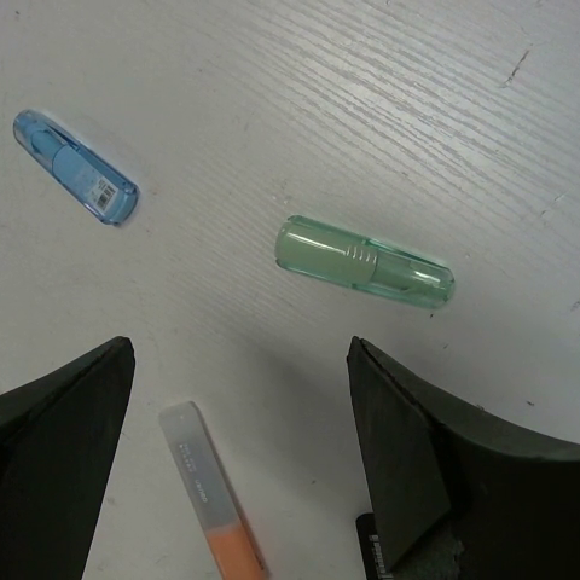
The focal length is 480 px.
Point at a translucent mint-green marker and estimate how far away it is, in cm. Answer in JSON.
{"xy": [320, 250], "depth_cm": 22.7}
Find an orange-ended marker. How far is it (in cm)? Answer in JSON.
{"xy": [224, 526], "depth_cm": 27.1}
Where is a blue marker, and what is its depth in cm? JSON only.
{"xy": [88, 178], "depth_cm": 25.6}
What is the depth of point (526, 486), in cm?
5.2
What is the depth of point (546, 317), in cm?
21.4
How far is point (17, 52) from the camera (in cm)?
26.9
